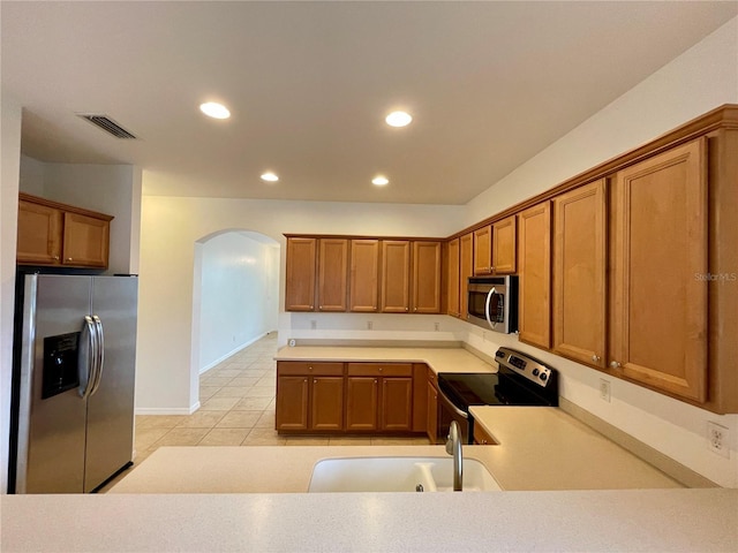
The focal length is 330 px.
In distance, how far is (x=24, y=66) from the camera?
62.4 inches

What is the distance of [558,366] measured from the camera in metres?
2.27

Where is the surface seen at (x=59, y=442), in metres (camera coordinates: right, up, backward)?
(-2.13, -1.15, -2.23)

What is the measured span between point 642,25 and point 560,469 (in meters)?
1.87

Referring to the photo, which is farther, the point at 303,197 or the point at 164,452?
the point at 303,197

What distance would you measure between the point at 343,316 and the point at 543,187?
268 centimetres

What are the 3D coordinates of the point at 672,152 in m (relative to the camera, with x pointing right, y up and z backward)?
(1.05, 0.43, -1.12)

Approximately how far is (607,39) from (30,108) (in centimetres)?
312

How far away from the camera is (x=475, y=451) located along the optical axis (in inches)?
63.9

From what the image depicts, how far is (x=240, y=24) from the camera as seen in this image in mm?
1294

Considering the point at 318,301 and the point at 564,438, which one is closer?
the point at 564,438

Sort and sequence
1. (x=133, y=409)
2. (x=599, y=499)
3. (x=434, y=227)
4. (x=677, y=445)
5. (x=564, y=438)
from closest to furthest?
1. (x=599, y=499)
2. (x=677, y=445)
3. (x=564, y=438)
4. (x=133, y=409)
5. (x=434, y=227)

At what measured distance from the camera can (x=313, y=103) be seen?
1.85 m

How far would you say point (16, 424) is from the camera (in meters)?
2.00

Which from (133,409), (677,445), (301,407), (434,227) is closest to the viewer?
(677,445)

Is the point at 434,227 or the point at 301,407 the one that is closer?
the point at 301,407

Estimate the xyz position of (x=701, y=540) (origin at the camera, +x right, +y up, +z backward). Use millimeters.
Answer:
(923, -734, -901)

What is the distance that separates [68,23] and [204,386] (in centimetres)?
493

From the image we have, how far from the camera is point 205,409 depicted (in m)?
4.23

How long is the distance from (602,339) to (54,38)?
2.69 meters

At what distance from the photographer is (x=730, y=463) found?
1226mm

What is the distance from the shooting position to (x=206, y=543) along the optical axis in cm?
85

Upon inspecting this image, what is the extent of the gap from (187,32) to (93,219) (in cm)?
225
